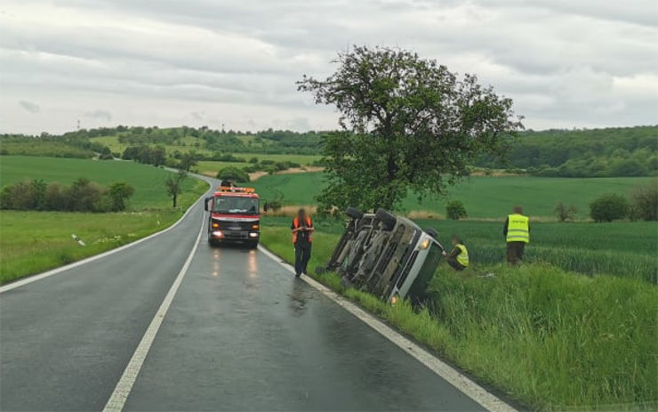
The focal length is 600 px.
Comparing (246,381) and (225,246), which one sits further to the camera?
(225,246)

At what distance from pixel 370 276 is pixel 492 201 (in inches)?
2654

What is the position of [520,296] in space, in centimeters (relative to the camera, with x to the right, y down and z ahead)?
(303, 143, 949)

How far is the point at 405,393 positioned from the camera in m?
5.27

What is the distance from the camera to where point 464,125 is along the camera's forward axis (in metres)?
18.0

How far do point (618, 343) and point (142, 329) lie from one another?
19.1ft

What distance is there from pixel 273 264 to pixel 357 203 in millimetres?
3163

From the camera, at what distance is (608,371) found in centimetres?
591

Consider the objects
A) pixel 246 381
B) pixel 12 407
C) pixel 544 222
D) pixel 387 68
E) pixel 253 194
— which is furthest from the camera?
pixel 544 222

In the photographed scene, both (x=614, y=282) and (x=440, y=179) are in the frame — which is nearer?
(x=614, y=282)

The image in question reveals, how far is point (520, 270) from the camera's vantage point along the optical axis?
38.7ft

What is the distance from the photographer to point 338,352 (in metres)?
6.82

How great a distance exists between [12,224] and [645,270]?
2376 inches

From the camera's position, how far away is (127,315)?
357 inches

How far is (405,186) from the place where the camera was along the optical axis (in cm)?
1773

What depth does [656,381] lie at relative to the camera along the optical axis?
556 centimetres

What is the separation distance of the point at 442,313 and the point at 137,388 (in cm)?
603

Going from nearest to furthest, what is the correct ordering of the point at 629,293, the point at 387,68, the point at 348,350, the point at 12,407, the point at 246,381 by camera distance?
the point at 12,407 → the point at 246,381 → the point at 348,350 → the point at 629,293 → the point at 387,68

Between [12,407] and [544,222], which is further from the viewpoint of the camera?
[544,222]

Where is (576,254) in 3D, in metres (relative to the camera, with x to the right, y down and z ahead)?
(7.74, 1.53, 18.77)

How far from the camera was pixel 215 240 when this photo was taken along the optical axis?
26.1m

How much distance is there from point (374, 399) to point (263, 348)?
2.21 meters

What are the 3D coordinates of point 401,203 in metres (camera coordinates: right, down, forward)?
(2.31, -0.08, 19.12)
